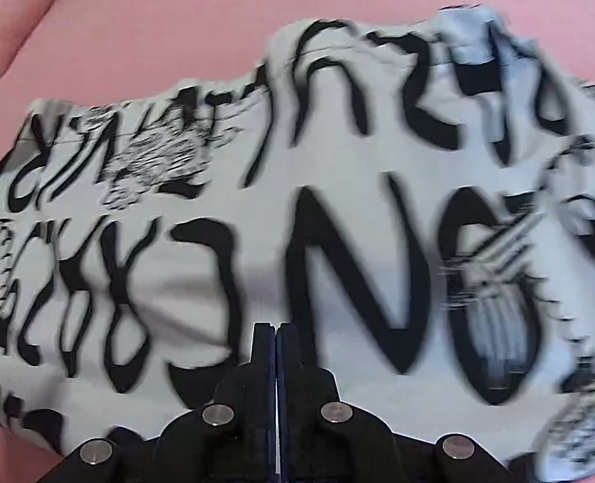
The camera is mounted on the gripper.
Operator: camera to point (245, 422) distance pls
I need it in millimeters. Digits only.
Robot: 74
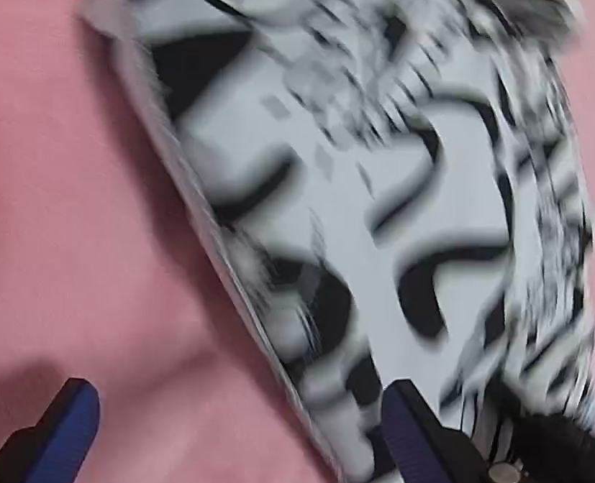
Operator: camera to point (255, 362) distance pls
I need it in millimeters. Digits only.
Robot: 188
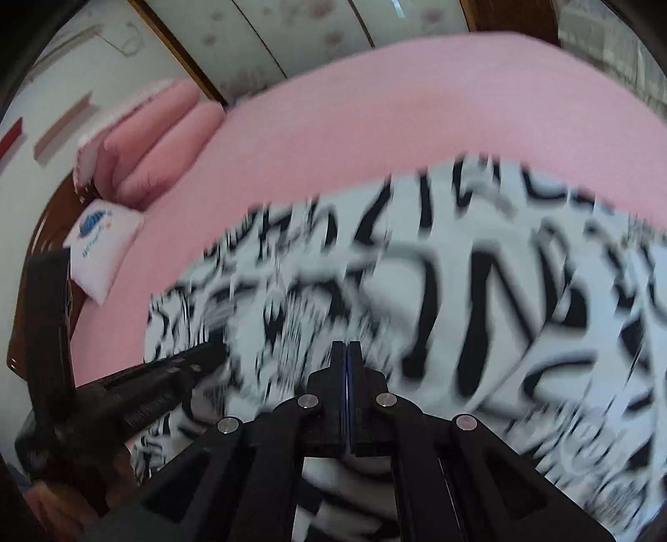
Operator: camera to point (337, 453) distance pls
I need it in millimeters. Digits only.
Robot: 67
